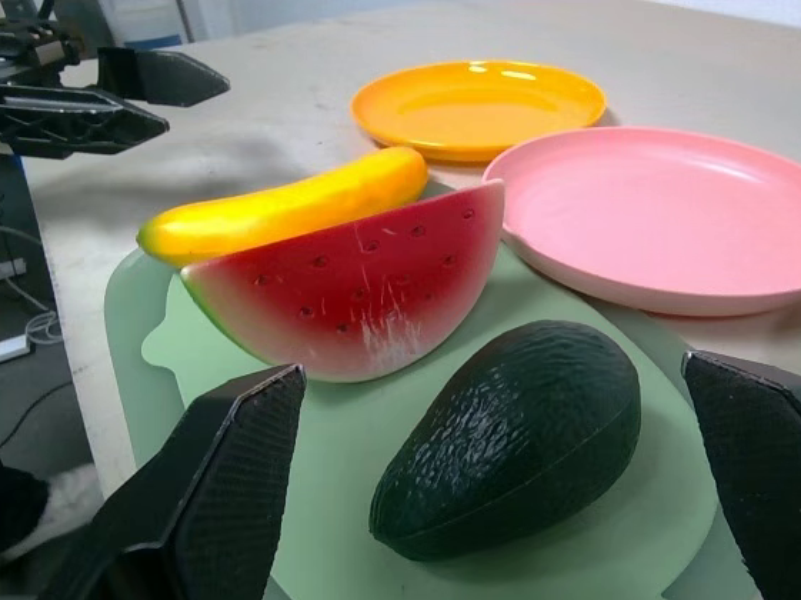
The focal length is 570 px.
Operator: From this photo, how wide is the avocado?
A) 5 cm
B) 3 cm
Robot: A
Operator: Could you tell me the width of the watermelon wedge?
A) 4 cm
B) 3 cm
C) 6 cm
Robot: C
Operator: how far away is the yellow-orange plate at (454,110) from the avocado at (530,432)
A) 5 cm
B) 37 cm
C) 19 cm
D) 9 cm
Robot: B
Operator: Of the avocado and the watermelon wedge, name the bigger one.
A) the watermelon wedge
B) the avocado
Robot: A
